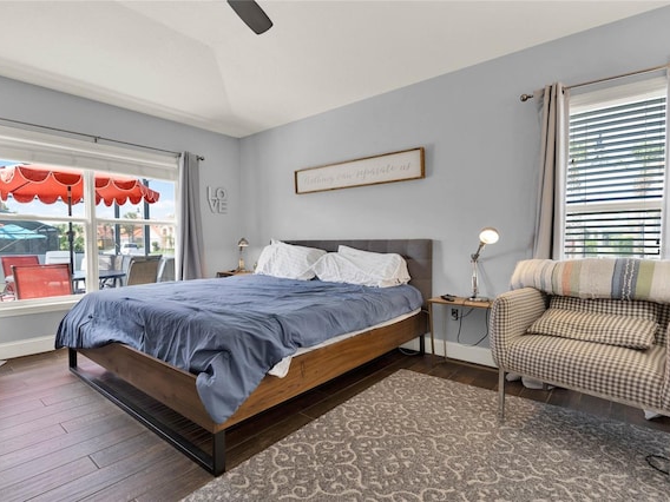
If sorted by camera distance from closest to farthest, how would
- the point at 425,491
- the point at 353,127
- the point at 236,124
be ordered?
the point at 425,491 → the point at 353,127 → the point at 236,124

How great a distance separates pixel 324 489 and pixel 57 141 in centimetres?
384

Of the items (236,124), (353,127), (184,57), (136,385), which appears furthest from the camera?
(236,124)

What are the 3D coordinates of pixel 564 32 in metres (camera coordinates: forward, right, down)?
(2.75, 1.68, -1.60)

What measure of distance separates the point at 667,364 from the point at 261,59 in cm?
360

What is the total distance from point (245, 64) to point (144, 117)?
4.80 ft

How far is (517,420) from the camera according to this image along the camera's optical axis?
2.16 metres

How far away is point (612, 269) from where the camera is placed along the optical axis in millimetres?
2223

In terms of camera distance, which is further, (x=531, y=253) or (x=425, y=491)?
(x=531, y=253)

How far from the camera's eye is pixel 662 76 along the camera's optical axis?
2461 mm

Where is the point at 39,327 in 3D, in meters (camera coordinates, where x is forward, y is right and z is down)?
(3.45, -2.82, 0.72)

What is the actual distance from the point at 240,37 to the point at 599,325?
3401 mm

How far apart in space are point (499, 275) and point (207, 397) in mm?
2470

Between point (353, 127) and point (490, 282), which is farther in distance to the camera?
point (353, 127)

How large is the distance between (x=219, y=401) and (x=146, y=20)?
3.00 meters

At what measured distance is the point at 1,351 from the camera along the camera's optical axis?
10.5 ft

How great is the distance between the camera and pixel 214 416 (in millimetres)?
1597

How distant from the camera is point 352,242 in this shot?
155 inches

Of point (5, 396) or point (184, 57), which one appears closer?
point (5, 396)

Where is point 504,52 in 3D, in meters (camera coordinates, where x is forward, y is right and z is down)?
(3.01, 1.36, -1.60)

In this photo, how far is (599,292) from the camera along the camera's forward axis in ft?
7.31

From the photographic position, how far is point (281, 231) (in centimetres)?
473

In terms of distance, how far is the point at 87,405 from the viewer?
2326 millimetres
